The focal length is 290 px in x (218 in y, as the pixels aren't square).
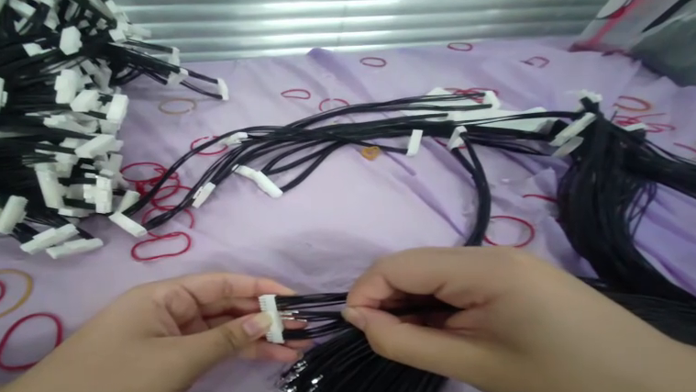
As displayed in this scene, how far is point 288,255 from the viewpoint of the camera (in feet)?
0.615

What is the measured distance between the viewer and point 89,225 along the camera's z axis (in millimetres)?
172

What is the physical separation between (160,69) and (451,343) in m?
0.367

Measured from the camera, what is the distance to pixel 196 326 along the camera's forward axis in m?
0.118

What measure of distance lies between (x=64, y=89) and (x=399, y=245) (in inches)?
10.61

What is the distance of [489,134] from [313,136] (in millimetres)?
169

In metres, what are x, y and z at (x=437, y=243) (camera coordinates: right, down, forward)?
(0.062, 0.046, 0.227)

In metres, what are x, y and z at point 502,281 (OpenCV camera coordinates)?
(0.047, 0.036, 0.102)

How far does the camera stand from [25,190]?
0.504 feet

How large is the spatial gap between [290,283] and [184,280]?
0.234ft

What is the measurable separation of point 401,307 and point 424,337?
25mm

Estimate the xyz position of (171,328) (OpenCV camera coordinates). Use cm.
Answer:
(-7.1, 7.2, 9.5)

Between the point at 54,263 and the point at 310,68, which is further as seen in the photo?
the point at 310,68

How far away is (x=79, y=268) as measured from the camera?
144mm

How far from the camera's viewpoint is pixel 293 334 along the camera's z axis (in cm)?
13.0

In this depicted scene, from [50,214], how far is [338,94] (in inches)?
13.34

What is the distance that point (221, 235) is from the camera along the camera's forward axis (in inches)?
7.47

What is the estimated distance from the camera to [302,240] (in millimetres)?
200

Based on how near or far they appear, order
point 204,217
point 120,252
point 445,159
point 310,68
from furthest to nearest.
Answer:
point 310,68, point 445,159, point 204,217, point 120,252

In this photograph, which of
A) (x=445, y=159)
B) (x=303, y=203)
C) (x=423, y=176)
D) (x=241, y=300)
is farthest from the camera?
(x=445, y=159)

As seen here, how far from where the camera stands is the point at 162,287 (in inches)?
4.04

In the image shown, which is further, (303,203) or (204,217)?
(303,203)

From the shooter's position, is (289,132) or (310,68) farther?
(310,68)
